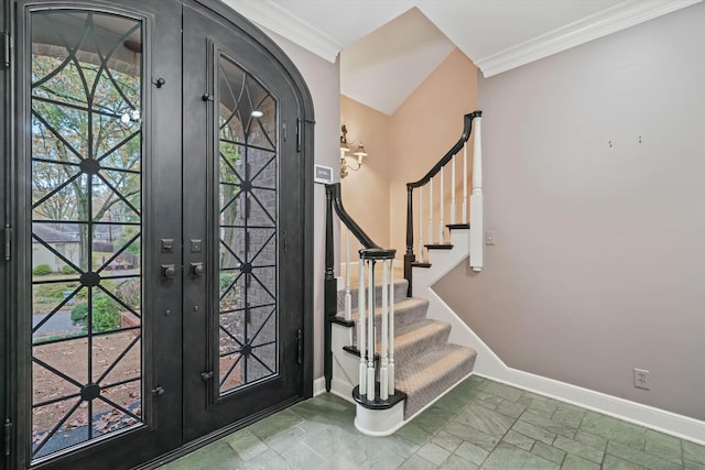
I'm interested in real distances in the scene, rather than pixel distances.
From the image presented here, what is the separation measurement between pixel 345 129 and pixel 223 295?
269 cm

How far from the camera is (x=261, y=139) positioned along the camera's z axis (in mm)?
2146

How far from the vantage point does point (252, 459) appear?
173 centimetres

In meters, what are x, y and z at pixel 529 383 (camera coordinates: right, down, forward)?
(1.43, 1.21, 2.60)

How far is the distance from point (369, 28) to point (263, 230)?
1.69m

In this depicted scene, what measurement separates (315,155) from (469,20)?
149cm

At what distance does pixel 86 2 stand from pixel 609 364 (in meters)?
3.73

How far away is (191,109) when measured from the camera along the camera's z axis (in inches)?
71.2

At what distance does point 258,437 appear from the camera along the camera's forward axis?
6.31 ft

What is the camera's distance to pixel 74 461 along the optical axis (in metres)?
1.46

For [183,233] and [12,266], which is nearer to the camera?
[12,266]

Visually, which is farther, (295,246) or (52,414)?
(295,246)

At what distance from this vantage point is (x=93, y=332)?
152cm

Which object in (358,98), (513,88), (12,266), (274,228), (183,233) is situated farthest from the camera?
(358,98)

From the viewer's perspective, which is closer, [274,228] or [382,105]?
[274,228]

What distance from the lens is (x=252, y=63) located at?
208 centimetres

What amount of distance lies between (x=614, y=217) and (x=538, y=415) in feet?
4.85

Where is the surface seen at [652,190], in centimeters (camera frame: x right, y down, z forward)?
(198, -29, 212)

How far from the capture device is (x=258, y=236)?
7.00 ft

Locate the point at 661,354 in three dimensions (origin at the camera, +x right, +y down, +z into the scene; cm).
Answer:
(202, 78, 209)

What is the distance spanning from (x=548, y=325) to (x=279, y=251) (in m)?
2.16

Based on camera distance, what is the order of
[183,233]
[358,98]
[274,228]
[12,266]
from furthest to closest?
[358,98] → [274,228] → [183,233] → [12,266]

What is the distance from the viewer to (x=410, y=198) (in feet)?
11.1
